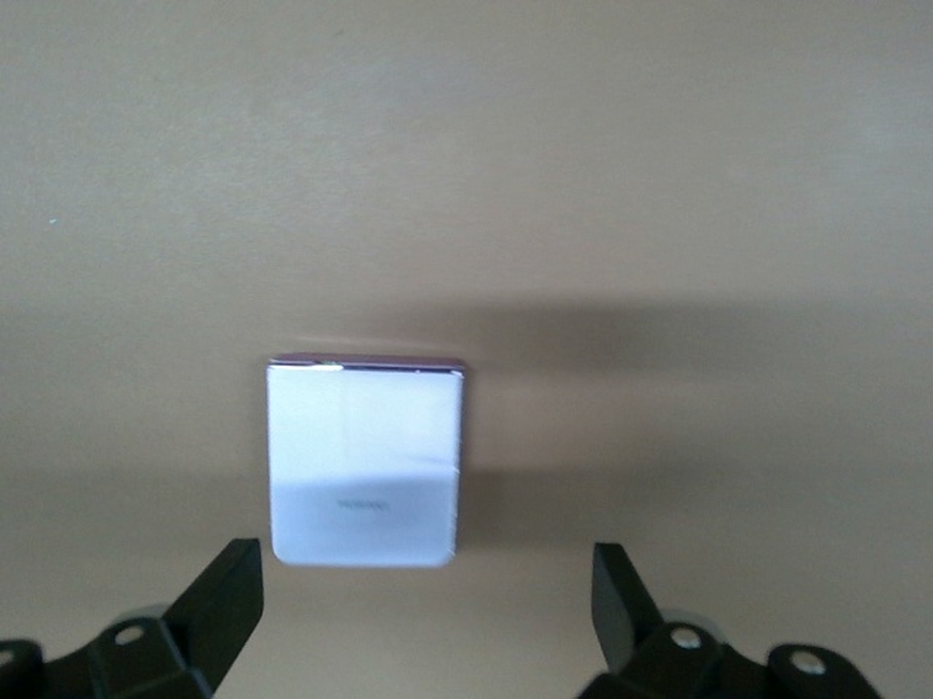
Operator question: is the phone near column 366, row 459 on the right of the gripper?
No.

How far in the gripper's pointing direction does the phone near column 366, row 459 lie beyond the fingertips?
Approximately 2.6in.

